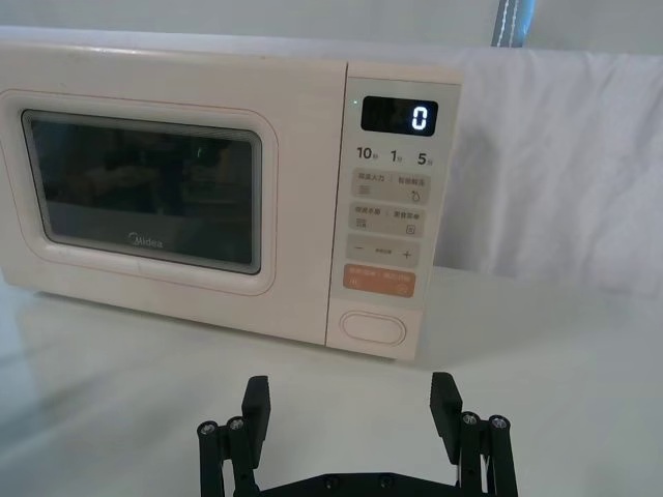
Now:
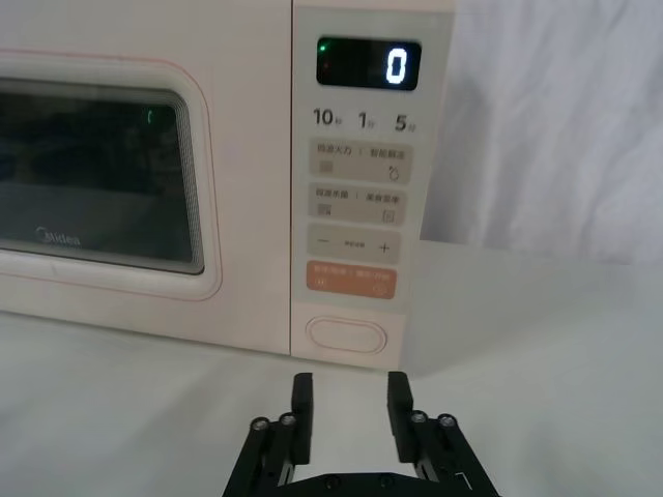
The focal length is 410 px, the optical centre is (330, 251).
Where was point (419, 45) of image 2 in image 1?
[436, 103]
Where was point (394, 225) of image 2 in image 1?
[415, 236]
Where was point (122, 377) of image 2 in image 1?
[188, 356]
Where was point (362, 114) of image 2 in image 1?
[393, 152]
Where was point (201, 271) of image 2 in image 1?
[258, 272]
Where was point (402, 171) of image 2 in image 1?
[422, 194]
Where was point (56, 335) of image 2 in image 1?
[131, 323]
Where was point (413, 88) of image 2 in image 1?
[432, 134]
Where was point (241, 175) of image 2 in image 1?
[298, 195]
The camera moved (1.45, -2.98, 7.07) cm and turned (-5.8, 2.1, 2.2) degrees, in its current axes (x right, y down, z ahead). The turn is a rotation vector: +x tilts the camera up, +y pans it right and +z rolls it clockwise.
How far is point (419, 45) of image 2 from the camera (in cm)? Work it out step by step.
In image 1: (436, 103)
Lens distortion: small
With the camera's turn undone = (436, 103) rotated by (5.8, -2.1, -2.2) degrees = (418, 52)
Shift in y = 52 - 45 = 7 px, too small to triangulate
Depth by eye: about 19.9 cm
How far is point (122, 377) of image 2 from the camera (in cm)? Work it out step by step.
In image 1: (188, 356)
Lens distortion: small
With the camera's turn undone = (188, 356) rotated by (5.8, -2.1, -2.2) degrees = (177, 319)
Shift in y = 319 - 377 = -58 px
Pixels from centre = 319 - 251 = 68 px
Depth = (focal length * move down - pixels from centre * move ahead) / shift = (410 * (-2.98) - 68 * 7.07) / (-58) = (-1221.8 - 480.76) / (-58) = -1702.56 / (-58) = 29.4 cm
